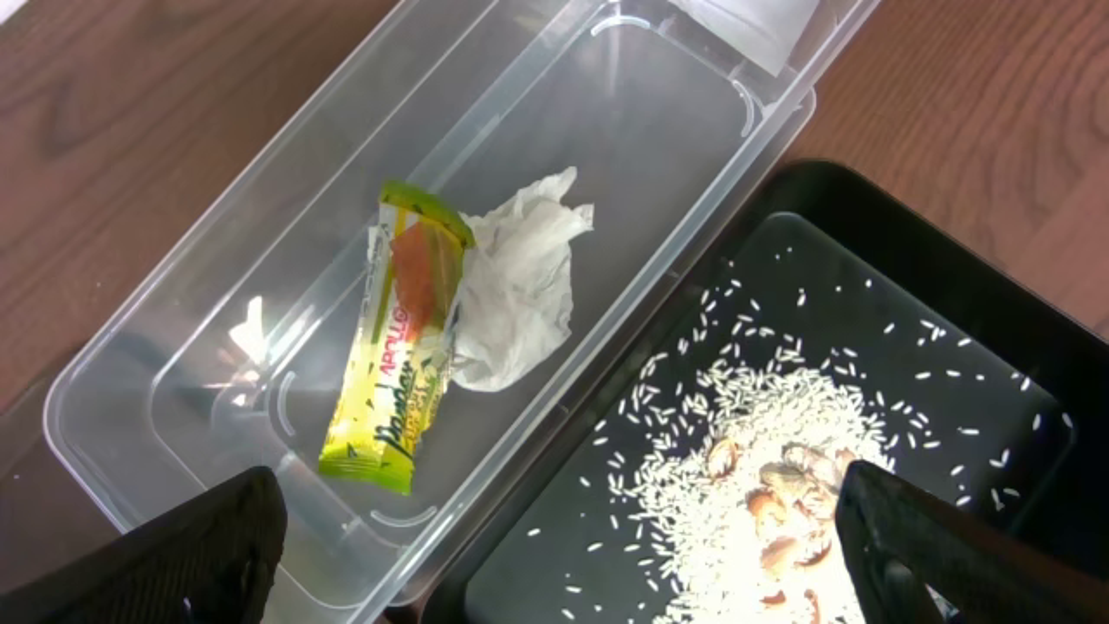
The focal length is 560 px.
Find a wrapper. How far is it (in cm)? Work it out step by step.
Pixel: (408, 363)
Endpoints: (368, 483), (436, 196)
Apparent size = √((436 - 368)² + (483 - 196)²) = 295 px
True size ≈ 12.8 cm
Distance = focal length × true size / apparent size = 560 × 12.8 / 295 = 24.3 cm
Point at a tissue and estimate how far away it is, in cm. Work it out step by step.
Pixel: (518, 285)
Endpoints: (510, 384), (534, 183)
Apparent size = √((534 - 510)² + (384 - 183)²) = 202 px
True size ≈ 9.5 cm
Distance = focal length × true size / apparent size = 560 × 9.5 / 202 = 26.3 cm
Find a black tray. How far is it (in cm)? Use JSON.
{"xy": [971, 382], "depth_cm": 25.7}
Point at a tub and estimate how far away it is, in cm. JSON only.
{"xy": [227, 330], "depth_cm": 23.7}
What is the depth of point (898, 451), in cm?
25.4
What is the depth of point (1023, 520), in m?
0.24
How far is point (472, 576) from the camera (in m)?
0.26
